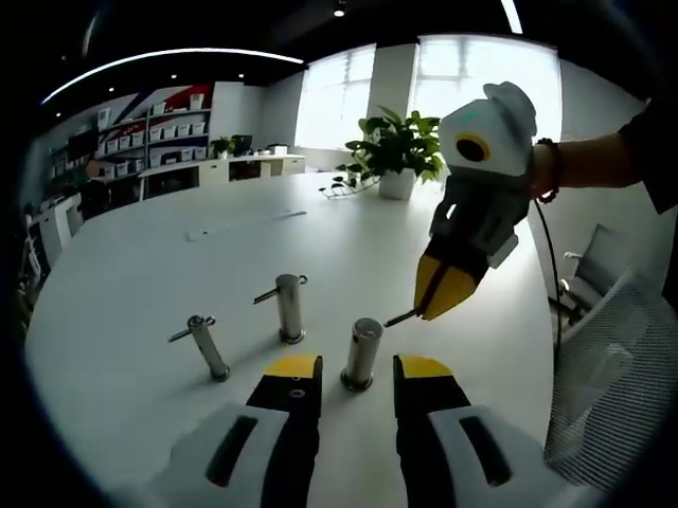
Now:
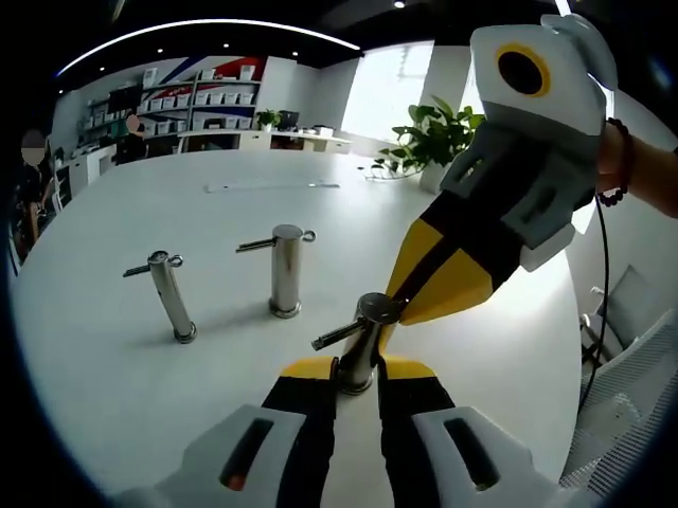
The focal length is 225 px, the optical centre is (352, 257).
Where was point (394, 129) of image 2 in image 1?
[347, 145]
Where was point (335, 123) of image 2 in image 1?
[287, 139]
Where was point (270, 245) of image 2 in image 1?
[275, 293]
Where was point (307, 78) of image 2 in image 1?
[255, 99]
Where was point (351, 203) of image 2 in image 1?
[320, 228]
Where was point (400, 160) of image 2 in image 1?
[358, 174]
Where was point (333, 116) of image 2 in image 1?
[284, 133]
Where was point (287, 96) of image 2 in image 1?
[238, 120]
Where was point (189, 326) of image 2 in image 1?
[223, 367]
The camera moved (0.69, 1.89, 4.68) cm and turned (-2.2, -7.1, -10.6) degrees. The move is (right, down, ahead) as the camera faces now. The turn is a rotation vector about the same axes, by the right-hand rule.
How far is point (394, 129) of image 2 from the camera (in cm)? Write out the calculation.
Match in image 1: (347, 145)
Lens distortion: too large to triangulate
Estimated depth: about 70.3 cm
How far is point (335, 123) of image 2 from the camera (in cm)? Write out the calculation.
Match in image 1: (287, 139)
Lens distortion: too large to triangulate
Estimated depth: about 408.0 cm
